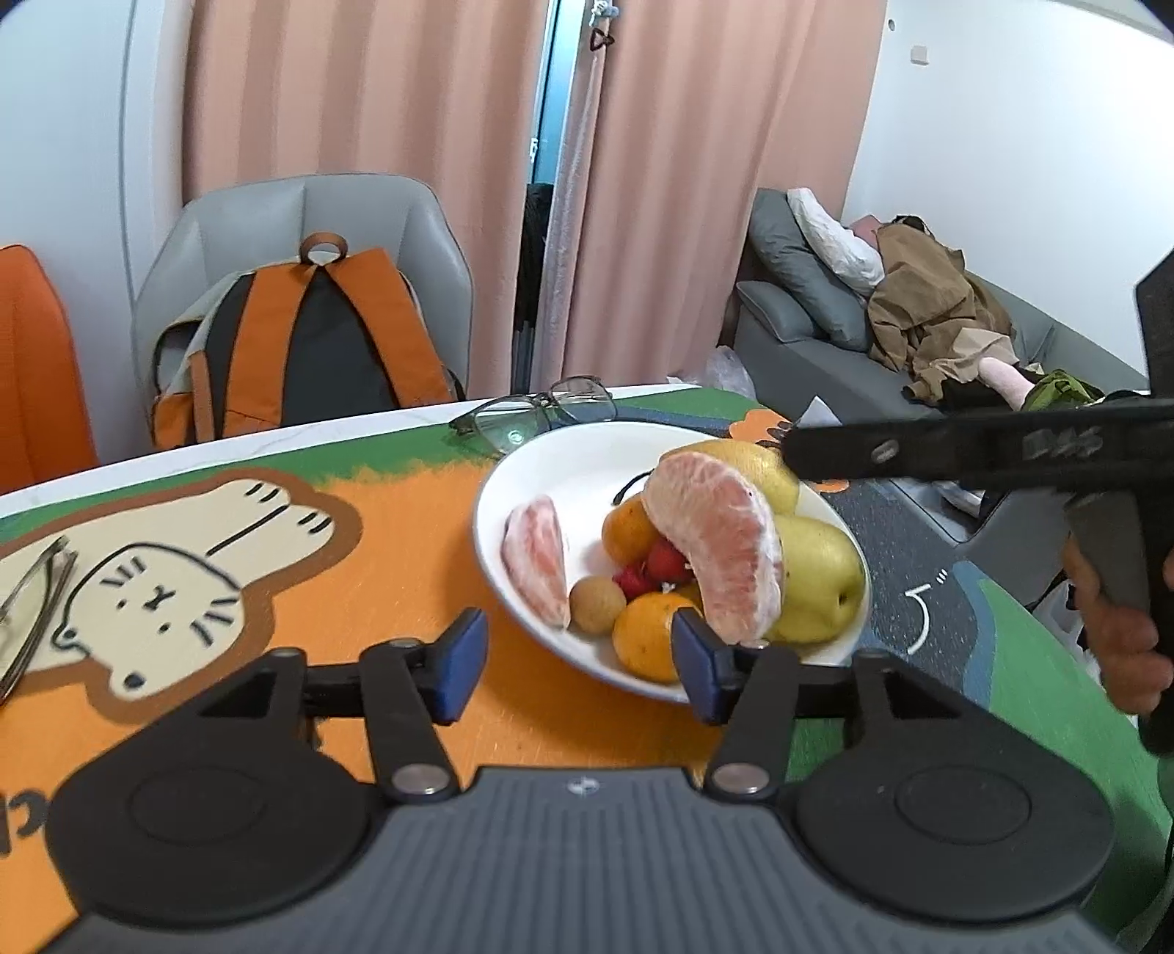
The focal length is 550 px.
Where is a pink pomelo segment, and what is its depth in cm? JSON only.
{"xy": [698, 501], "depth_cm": 23.1}
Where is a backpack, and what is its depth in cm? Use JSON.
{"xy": [287, 343], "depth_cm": 52.5}
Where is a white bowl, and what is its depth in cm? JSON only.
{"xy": [580, 465], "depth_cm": 31.8}
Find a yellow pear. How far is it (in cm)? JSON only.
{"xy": [821, 561], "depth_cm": 21.7}
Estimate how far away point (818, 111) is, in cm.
164.2
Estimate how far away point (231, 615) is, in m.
0.22
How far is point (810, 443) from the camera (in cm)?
14.4
